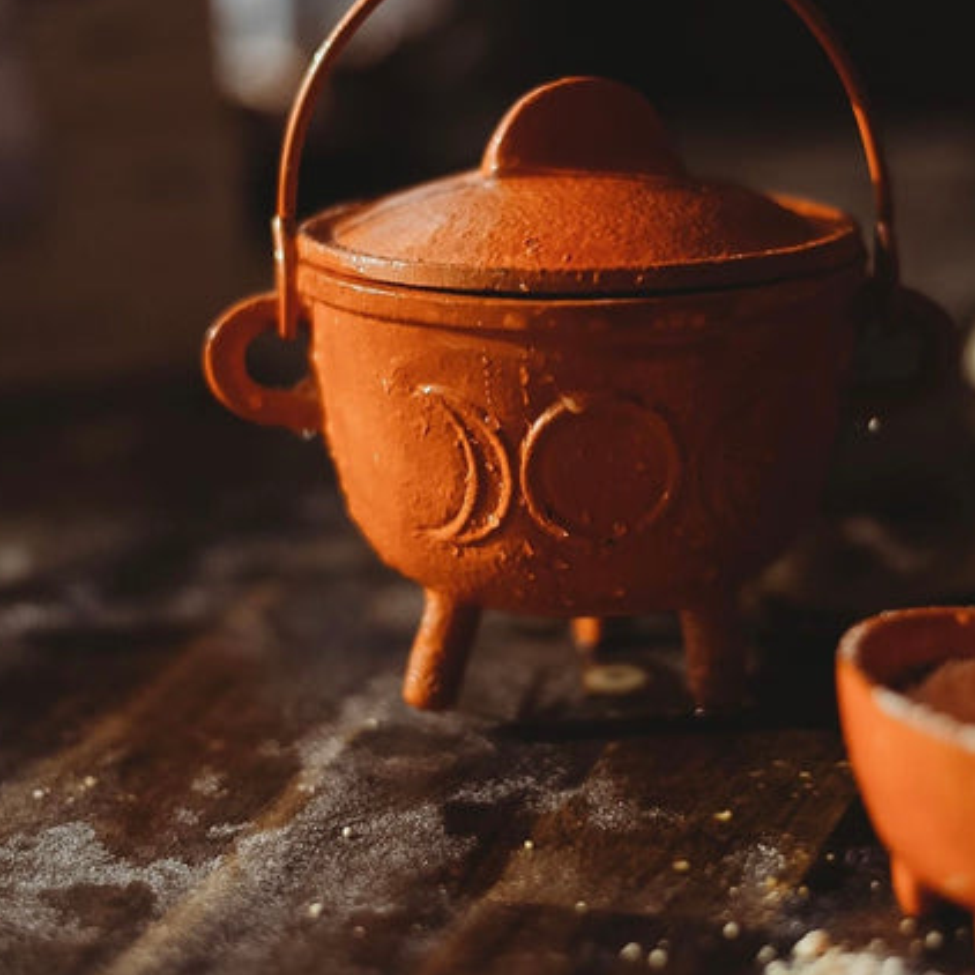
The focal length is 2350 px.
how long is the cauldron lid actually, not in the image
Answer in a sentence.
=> The physical length of the cauldron lid comes to roughly 10.9 centimetres.
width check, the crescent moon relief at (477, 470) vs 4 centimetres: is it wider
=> No
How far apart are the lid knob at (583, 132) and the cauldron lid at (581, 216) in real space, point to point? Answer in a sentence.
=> Going straight from the lid knob at (583, 132) to the cauldron lid at (581, 216) covers 2.6 centimetres.
